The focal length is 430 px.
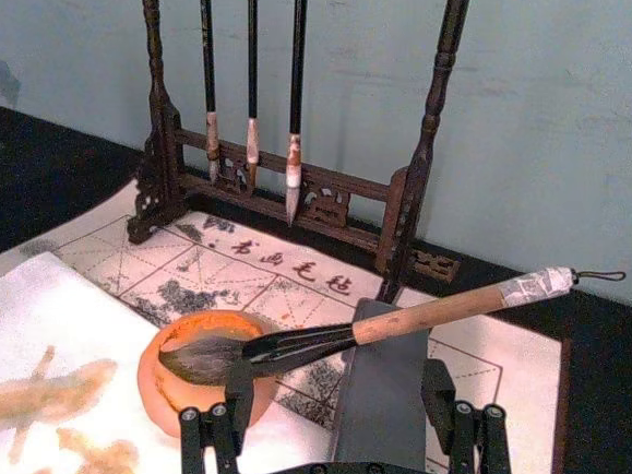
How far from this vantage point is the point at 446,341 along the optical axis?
1.129ft

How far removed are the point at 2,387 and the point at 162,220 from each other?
0.209 meters

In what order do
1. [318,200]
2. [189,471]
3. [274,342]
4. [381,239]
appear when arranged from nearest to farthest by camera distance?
1. [189,471]
2. [274,342]
3. [381,239]
4. [318,200]

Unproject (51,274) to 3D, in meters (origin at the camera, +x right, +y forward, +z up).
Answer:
(-0.228, 0.369, -0.033)

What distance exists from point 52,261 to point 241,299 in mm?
175

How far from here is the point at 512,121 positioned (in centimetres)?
38.2

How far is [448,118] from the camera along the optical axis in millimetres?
408

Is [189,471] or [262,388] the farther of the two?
[262,388]

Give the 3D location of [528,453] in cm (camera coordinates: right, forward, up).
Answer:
(13.4, 26.7, -13.6)

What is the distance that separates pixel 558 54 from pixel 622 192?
5.18 inches

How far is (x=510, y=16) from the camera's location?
347 millimetres

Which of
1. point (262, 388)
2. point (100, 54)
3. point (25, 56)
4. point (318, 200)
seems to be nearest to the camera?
point (262, 388)

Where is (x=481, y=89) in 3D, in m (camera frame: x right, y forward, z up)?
(0.149, 0.382, 0.133)

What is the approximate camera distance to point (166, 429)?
0.256m

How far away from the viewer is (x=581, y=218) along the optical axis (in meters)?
0.392

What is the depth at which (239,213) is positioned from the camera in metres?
0.492

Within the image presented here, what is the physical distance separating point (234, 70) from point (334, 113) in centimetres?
13.5

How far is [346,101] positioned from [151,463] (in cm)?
36.4

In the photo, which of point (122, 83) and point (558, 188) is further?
point (122, 83)

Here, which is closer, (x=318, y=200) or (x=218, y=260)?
(x=318, y=200)

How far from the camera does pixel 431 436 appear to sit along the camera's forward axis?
0.272m

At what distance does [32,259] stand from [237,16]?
0.321 meters

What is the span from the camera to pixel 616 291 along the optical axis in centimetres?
40.6
